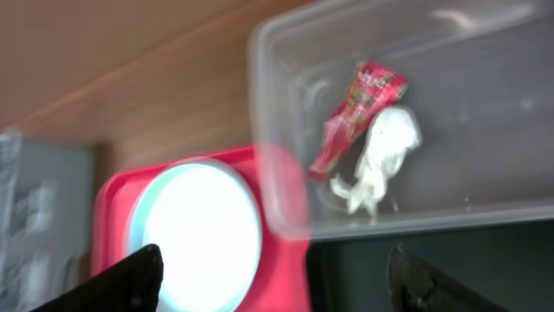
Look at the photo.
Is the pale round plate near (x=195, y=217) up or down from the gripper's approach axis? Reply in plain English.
In the gripper's own frame, pointing straight at the pale round plate near (x=195, y=217) requires the gripper to move down.
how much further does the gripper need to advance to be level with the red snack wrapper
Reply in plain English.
In the pointing direction, the distance still to close between the jaws and the red snack wrapper is 0.221 meters.
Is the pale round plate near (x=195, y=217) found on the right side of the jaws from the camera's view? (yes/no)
no
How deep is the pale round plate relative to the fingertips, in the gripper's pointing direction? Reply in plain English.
To be level with the pale round plate, the gripper must still advance 0.214 meters.
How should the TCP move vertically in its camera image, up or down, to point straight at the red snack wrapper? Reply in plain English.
Judging by the wrist camera, the tool tip reaches alignment with the red snack wrapper by moving up.
